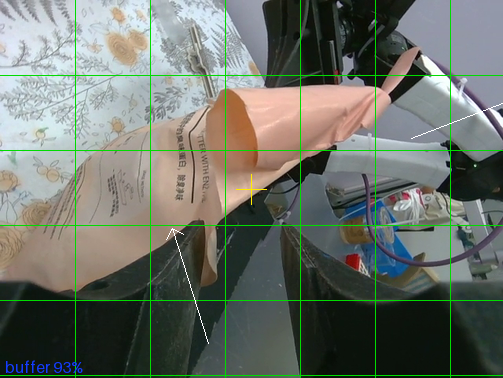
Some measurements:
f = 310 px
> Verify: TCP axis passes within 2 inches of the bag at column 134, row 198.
no
